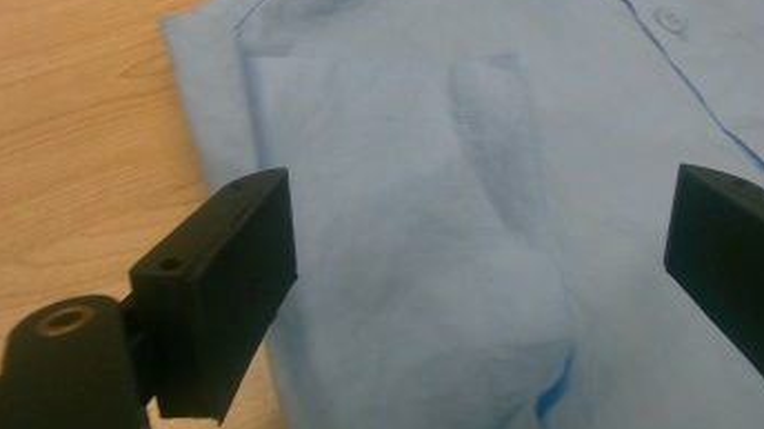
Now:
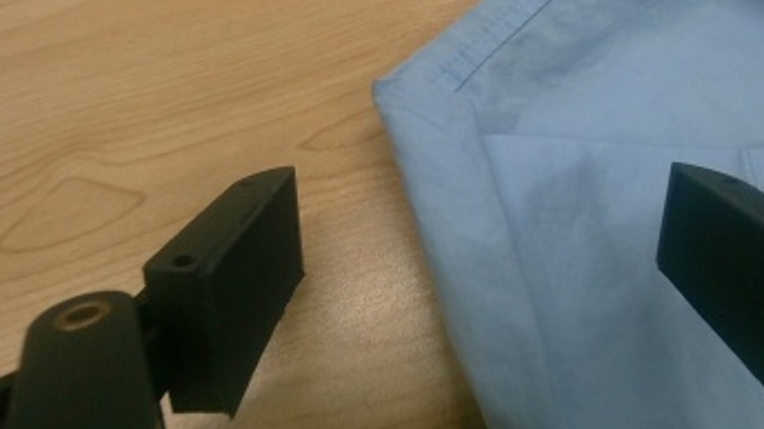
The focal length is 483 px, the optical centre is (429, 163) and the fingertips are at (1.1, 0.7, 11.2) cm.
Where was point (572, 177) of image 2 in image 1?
[318, 85]
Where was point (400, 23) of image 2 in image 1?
out of view
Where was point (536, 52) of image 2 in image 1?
out of view
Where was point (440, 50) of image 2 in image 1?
out of view
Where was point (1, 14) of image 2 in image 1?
out of view
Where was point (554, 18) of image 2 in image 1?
out of view
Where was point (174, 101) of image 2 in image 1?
[17, 45]
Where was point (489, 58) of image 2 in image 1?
[261, 3]
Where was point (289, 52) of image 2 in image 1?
[116, 7]
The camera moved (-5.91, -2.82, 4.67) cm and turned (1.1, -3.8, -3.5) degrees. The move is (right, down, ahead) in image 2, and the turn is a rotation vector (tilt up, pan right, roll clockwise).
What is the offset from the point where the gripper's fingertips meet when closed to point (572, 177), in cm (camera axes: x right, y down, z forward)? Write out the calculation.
Match in image 1: (318, 85)
Lens distortion: small
With the camera's turn undone = (318, 85) rotated by (-1.1, 3.8, 3.5) degrees = (356, 90)
Disparity in x = 356 - 572 = -216 px
Pixels from centre = 356 - 429 = -73 px
Depth = (focal length * move right - pixels from centre * move ahead) / disparity = (483 * (-5.91) - (-73) * 4.67) / (-216) = (-2854.53 - (-340.91)) / (-216) = -2513.62 / (-216) = 11.6 cm
Right of the camera = (x - centre x) * depth / focal length = (572 - 429) * 11.6 / 483 = 3.4 cm
Down from the camera = (y - centre y) * depth / focal length = (177 - 163) * 11.6 / 483 = 0.3 cm
Offset = (right, down, depth) - fingertips = (3.4, 0.3, 11.6) - (1.1, 0.7, 11.2) = (2.3, -0.4, 0.4) cm
Between the fingers? maybe
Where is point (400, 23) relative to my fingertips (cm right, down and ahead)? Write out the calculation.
Match in image 1: out of view, so can't triangulate
Depth by eye ≈ 13.7 cm
Right of the camera = (x - centre x) * depth / focal length = (400 - 429) * 13.7 / 483 = -0.8 cm
Down from the camera = (y - centre y) * depth / focal length = (23 - 163) * 13.7 / 483 = -4.0 cm
Offset = (right, down, depth) - fingertips = (-0.8, -4.0, 13.7) - (1.1, 0.7, 11.2) = (-1.9, -4.7, 2.5) cm
Between the fingers? no
